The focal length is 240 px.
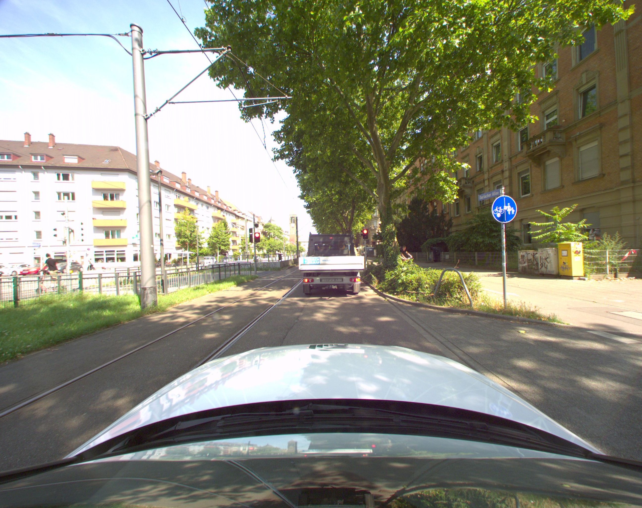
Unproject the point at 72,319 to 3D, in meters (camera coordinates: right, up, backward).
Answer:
(-5.93, -1.53, -5.62)

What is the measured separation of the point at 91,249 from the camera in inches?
1441

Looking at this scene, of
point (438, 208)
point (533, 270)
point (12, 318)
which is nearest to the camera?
point (12, 318)

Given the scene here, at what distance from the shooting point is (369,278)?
469 inches

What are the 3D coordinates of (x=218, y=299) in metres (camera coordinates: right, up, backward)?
(-3.67, -1.60, -8.26)

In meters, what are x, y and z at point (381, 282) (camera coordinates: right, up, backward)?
(2.08, -1.10, -8.86)

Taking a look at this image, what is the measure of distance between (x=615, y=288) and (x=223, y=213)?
77798mm

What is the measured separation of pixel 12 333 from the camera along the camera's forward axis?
15.1ft

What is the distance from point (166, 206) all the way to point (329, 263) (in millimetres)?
51030

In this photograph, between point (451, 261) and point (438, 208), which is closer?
point (451, 261)

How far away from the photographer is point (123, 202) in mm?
37081

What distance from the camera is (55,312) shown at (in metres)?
6.17

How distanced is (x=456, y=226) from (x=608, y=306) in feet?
82.4

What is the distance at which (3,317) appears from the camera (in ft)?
19.9

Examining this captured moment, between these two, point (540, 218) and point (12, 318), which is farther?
point (540, 218)

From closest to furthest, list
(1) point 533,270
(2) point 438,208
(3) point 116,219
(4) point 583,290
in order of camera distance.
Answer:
(4) point 583,290 < (1) point 533,270 < (2) point 438,208 < (3) point 116,219

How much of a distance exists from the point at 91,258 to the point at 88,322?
43449 millimetres

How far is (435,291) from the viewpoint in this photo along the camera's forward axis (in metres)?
6.56

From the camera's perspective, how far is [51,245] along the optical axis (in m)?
35.7

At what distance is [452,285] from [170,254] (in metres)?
53.8

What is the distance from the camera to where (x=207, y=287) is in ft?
32.8

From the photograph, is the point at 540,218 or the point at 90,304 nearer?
the point at 90,304

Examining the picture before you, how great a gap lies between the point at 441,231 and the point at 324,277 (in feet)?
77.2
